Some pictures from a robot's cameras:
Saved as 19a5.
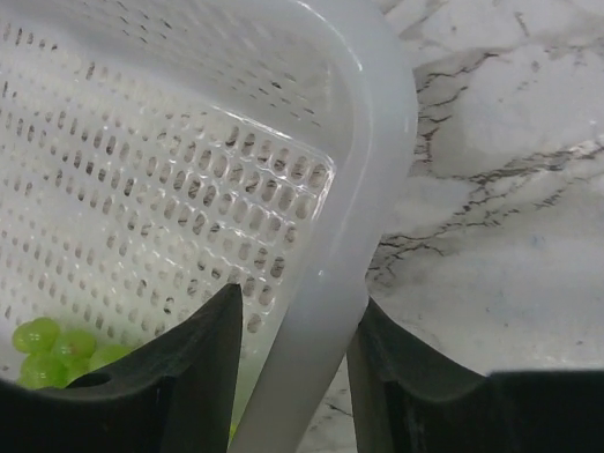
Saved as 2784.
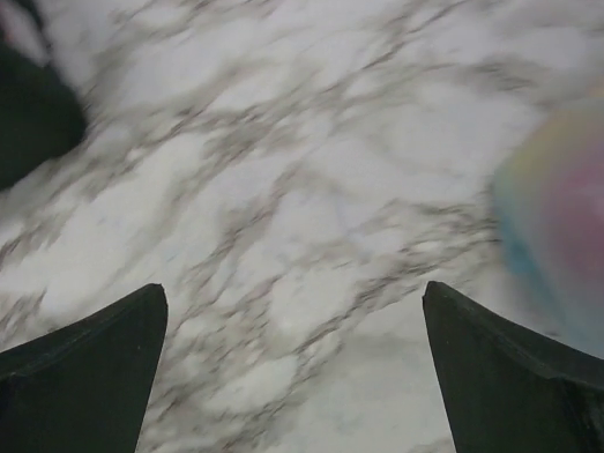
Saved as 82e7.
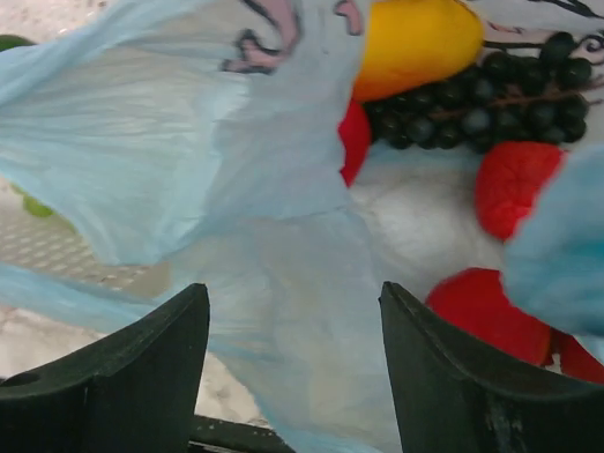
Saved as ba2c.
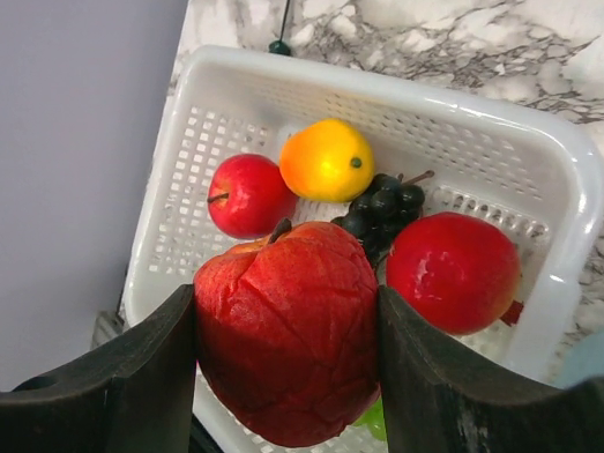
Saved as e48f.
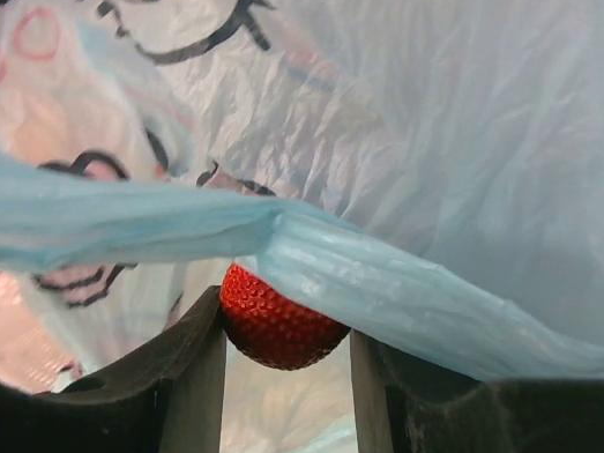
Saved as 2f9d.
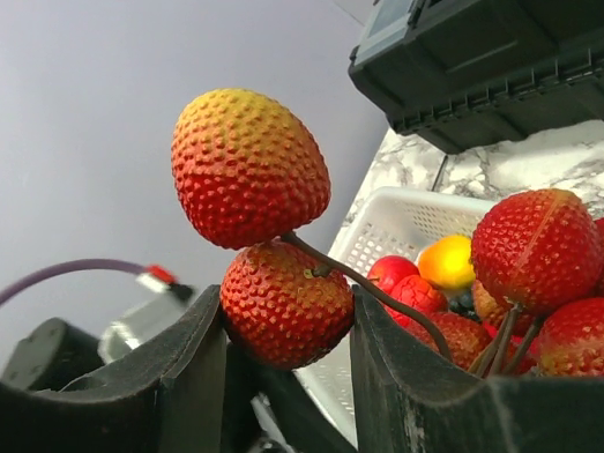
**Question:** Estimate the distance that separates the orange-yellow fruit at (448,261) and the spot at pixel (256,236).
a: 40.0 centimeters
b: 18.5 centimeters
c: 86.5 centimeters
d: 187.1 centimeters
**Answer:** a

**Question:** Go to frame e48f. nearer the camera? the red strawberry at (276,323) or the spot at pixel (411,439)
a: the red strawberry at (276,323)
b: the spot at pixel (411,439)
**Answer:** b

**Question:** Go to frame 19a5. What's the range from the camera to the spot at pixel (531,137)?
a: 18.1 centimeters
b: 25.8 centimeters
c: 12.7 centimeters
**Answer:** a

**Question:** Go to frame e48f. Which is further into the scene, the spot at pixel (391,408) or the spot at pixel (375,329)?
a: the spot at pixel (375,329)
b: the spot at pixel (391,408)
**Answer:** a

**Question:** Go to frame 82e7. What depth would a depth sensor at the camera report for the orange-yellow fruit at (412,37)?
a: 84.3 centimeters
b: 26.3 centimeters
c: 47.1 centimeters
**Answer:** b

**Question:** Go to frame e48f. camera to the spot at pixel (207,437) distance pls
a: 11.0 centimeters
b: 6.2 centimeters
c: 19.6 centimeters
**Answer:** a

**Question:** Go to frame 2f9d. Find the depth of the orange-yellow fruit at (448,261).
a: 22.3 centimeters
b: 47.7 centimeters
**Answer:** b

